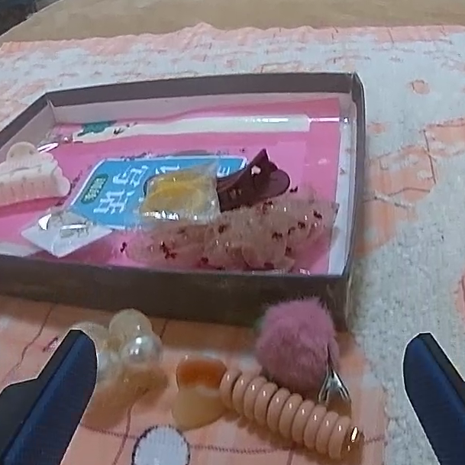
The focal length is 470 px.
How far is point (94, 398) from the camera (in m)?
0.199
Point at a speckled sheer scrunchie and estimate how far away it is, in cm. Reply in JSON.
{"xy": [247, 235], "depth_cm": 21.7}
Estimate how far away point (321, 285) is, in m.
0.198
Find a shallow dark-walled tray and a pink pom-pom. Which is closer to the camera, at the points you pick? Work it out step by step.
Shallow dark-walled tray: at (132, 285), depth ≈ 22.4 cm
Pink pom-pom: at (295, 338), depth ≈ 18.2 cm
Compare the depths: 18.2 < 22.4
Closer: pink pom-pom
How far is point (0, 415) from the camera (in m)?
0.076
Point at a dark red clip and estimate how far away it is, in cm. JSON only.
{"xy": [255, 179], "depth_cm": 26.6}
